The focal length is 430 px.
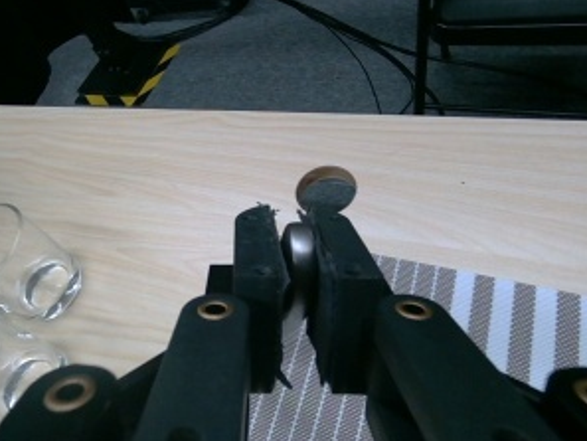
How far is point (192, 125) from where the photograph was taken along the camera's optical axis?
43.7cm

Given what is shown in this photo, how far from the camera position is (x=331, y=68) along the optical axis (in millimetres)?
1391

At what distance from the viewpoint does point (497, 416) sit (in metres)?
0.052

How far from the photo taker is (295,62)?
1.447m

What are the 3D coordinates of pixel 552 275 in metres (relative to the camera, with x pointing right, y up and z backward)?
(0.161, -0.035, -0.285)

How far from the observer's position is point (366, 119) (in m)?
0.389

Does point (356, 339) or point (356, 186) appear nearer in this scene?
point (356, 339)

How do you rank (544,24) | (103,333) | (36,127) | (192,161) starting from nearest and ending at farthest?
(103,333), (192,161), (36,127), (544,24)

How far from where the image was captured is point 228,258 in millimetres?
343

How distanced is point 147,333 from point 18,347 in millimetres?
91

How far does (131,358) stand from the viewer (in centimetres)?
31.3

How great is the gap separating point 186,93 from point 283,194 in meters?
1.253

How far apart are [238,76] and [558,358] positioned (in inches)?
54.63

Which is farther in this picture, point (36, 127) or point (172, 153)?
point (36, 127)

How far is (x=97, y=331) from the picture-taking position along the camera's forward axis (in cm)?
33.2

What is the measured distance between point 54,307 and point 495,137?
15.17 inches

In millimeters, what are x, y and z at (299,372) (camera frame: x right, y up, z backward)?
(3, -100, -283)

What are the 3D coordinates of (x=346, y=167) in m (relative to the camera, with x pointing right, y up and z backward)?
(0.044, 0.045, -0.366)

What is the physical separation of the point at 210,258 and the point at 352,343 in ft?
0.908

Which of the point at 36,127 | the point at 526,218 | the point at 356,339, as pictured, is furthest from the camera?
the point at 36,127

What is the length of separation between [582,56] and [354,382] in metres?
1.408

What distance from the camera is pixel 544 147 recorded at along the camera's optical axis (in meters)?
0.335

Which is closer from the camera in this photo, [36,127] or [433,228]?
[433,228]
